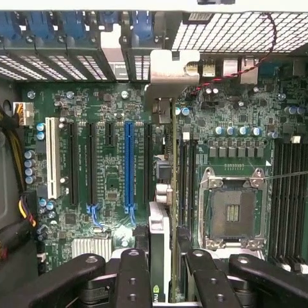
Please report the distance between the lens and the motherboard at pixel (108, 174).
Around 27.8 centimeters.

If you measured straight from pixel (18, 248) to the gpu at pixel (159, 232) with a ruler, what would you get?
Around 16.8 centimeters.

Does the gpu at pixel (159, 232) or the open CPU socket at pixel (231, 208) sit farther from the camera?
The open CPU socket.

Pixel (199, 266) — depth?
Around 9.7 centimeters.

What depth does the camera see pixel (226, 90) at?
Around 27.5 centimeters.

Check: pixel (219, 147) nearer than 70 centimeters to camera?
Yes.

